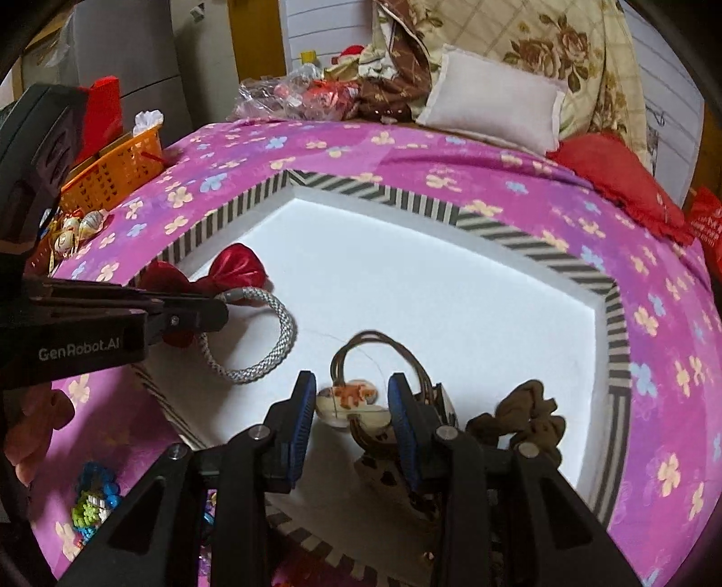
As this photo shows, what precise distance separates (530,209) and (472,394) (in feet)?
0.851

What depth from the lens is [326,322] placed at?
17.2 centimetres

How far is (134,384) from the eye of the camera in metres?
0.148

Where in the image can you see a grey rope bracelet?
(271, 343)

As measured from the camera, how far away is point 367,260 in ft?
0.677

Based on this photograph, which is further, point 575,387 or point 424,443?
point 575,387

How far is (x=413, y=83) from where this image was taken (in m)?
0.591

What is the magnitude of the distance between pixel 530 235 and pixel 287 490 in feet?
0.696

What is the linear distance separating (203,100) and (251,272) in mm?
1763

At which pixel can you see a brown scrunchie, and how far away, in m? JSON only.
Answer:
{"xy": [524, 418], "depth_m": 0.104}

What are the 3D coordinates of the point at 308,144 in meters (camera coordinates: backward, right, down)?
(-0.434, -0.072, -0.298)

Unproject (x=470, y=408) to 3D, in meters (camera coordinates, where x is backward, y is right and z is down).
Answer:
(-0.129, 0.065, 0.053)

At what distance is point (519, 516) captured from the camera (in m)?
0.043

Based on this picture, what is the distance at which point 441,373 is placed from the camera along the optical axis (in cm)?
14.5

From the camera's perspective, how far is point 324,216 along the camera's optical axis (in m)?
0.251

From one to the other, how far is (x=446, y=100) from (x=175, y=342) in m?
0.833

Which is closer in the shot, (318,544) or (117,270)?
(318,544)

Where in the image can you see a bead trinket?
(93, 499)

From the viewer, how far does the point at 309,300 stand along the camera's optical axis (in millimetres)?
185

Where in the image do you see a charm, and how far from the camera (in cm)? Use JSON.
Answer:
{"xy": [350, 400], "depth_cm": 11.7}

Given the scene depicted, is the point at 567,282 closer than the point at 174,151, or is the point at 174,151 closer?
the point at 567,282
